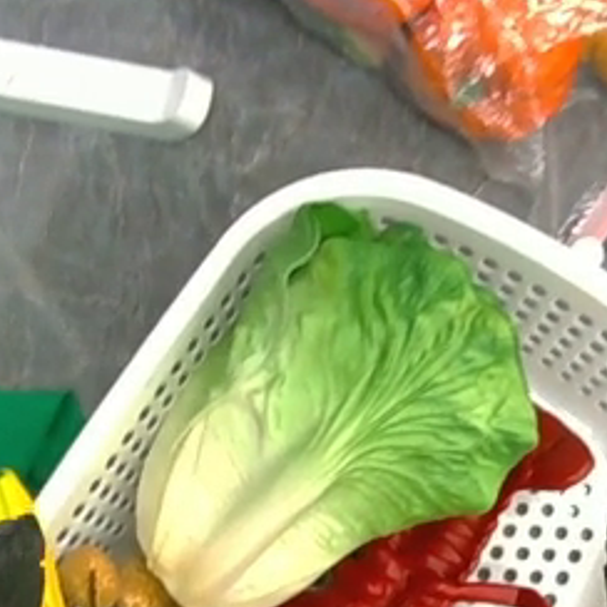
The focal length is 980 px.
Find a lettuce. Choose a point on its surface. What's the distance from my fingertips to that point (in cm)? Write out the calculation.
Where the fingertips would meet: at (321, 536), depth ≈ 14.9 cm
Lettuce: at (359, 411), depth ≈ 36.6 cm
Forward = object depth - fingertip depth = 36.6 - 14.9 = 21.7 cm
Right of the fingertips ≈ 1.2 cm
Down from the fingertips ≈ -2.0 cm
Distance = √(forward² + right² + down²) = √(21.7² + 1.2² + (-2.0)²) = 21.8 cm
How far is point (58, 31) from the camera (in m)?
0.505
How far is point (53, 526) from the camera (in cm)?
37.4
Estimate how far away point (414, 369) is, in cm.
37.1
